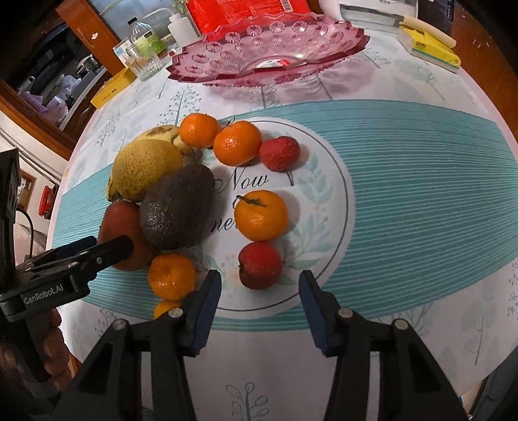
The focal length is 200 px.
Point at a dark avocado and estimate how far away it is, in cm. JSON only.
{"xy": [175, 206], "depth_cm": 13.9}
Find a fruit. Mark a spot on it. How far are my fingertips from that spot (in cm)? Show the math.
Where the fingertips would meet: at (261, 277), depth ~ 12.9 cm
Fruit: at (261, 211), depth ~ 13.3 cm
Ahead = object depth - fingertip depth = 13.3 - 12.9 = 0.4 cm
Right of the fingertips ~ 0.0 cm
Down from the fingertips ~ -4.4 cm
Total distance = sqrt(ahead**2 + right**2 + down**2) = sqrt(0.4**2 + 0.0**2 + (-4.4)**2) = 4.4 cm
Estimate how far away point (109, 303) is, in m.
0.181
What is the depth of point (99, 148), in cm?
29.9
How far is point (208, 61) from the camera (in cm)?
23.0
